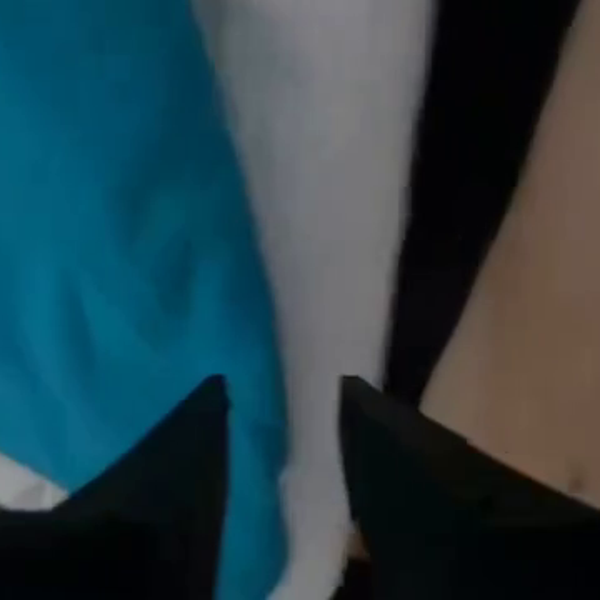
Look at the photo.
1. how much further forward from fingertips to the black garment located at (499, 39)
About 14.8 cm, forward only.
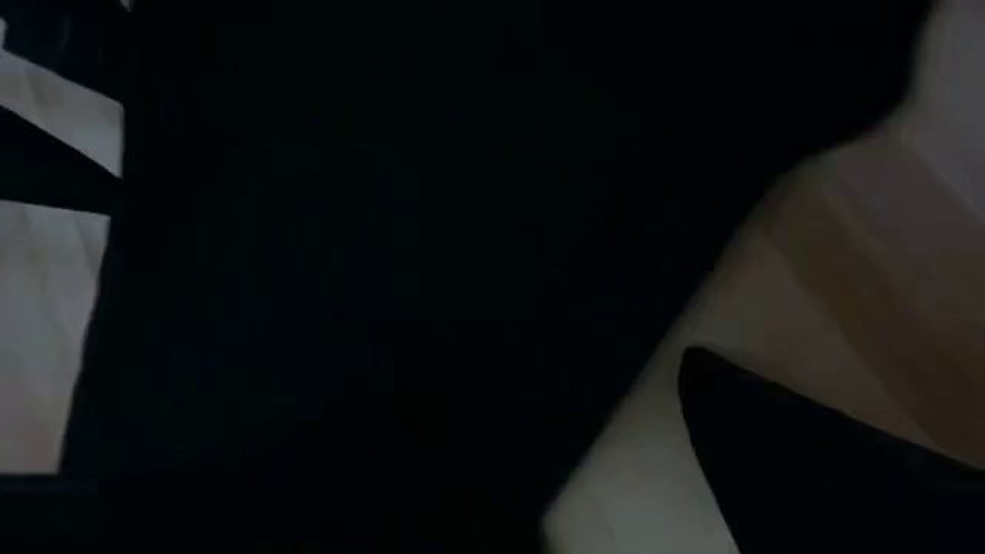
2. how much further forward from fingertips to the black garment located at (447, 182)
About 4.3 cm, forward only.
